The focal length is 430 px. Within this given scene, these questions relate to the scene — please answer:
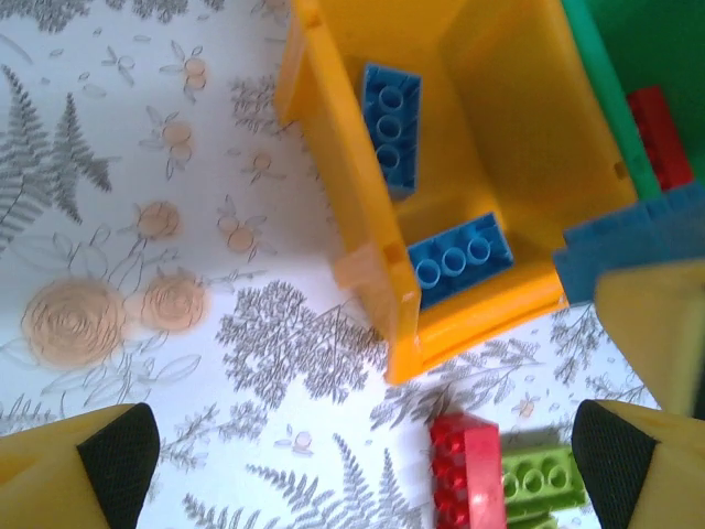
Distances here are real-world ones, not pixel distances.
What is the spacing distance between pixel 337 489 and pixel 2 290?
0.578 feet

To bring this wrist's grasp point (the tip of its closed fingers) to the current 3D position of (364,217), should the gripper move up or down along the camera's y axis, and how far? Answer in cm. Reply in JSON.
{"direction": "up", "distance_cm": 5.1}

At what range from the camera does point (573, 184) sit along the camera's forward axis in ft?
0.662

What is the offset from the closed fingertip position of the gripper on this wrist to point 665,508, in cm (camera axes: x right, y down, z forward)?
(4.7, 0.4, -2.7)

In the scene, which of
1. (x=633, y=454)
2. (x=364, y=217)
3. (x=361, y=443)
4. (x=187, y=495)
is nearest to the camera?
(x=633, y=454)

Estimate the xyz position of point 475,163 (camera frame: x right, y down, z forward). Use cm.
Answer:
(7.1, -6.0, 25.4)

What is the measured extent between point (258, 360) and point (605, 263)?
153 millimetres

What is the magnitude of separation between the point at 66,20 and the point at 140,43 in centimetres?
3.3

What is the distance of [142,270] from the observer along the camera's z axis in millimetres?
198

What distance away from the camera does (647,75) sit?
0.888 ft

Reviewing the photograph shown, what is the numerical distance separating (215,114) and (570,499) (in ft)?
0.915

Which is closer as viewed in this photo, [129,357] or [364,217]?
[364,217]

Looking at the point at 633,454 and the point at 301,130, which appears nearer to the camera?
the point at 633,454

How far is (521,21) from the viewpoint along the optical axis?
0.654ft

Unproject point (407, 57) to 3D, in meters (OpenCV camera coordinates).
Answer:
(0.030, -0.121, 0.250)

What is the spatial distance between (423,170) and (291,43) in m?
0.100

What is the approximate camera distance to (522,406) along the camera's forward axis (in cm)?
24.4

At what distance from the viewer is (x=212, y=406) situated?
0.653 feet

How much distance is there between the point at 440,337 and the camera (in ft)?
0.627

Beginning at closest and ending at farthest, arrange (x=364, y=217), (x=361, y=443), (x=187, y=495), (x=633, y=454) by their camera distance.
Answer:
1. (x=633, y=454)
2. (x=364, y=217)
3. (x=187, y=495)
4. (x=361, y=443)

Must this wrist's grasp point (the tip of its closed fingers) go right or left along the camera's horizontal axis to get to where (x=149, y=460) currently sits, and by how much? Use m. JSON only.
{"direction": "left", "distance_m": 0.046}

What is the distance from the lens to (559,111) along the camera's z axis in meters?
0.196

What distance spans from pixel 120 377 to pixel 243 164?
11.6 centimetres

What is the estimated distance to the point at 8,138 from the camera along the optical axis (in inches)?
7.49

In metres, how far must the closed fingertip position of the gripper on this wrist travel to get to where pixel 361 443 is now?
0.134

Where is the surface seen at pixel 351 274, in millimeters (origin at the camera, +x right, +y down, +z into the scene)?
(-2, 5, 202)

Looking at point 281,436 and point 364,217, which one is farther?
point 281,436
